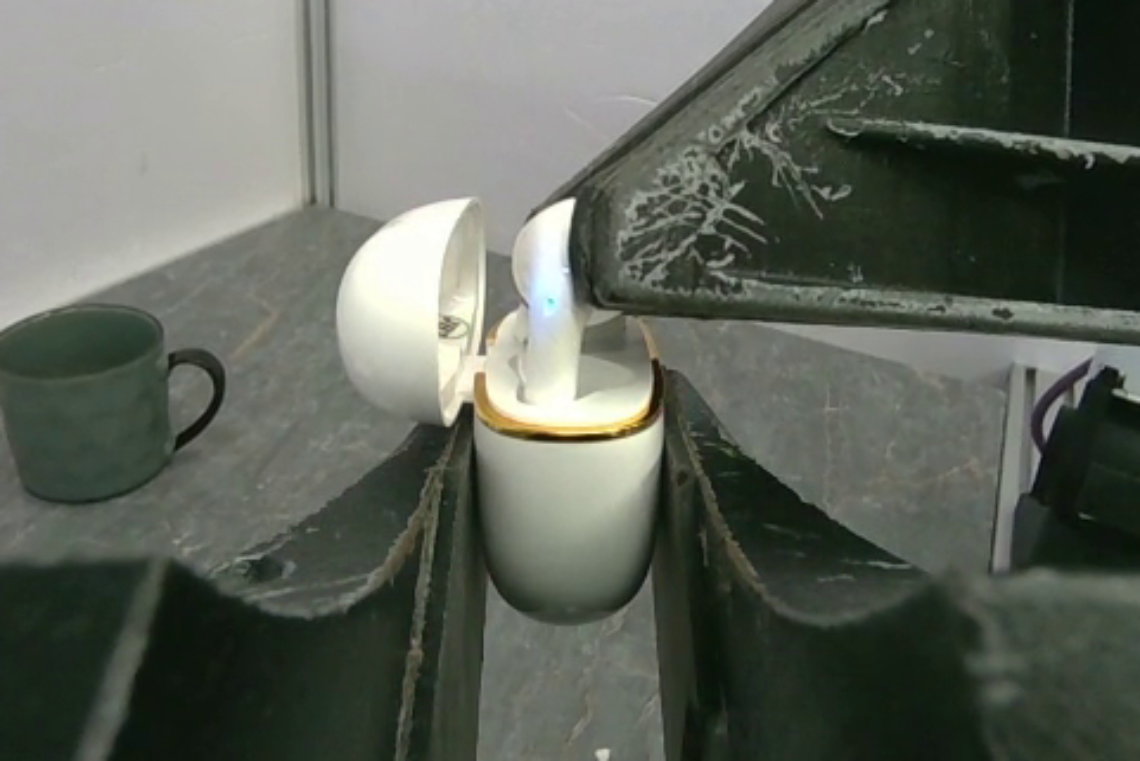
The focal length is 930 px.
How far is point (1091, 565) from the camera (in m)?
0.470
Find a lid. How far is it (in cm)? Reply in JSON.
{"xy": [413, 285], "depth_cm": 10.3}
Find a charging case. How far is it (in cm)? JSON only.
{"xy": [565, 475], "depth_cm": 10.3}
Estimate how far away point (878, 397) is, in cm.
72.3
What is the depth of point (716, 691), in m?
0.074
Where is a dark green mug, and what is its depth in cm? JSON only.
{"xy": [103, 406], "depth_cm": 50.8}
